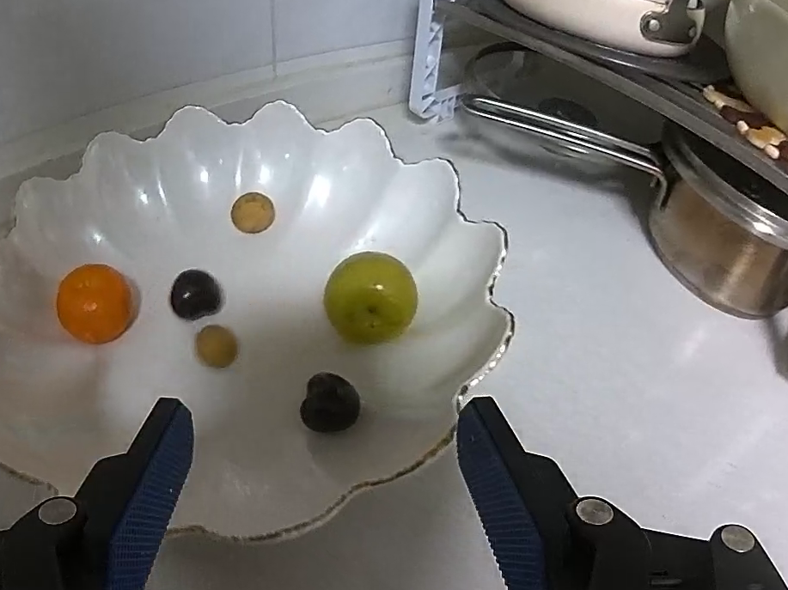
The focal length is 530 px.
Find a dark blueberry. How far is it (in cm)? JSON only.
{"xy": [333, 403], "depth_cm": 23.2}
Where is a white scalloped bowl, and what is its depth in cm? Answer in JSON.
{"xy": [147, 209], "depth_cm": 33.2}
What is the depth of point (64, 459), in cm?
19.7
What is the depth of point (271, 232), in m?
0.341
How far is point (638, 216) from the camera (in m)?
0.384
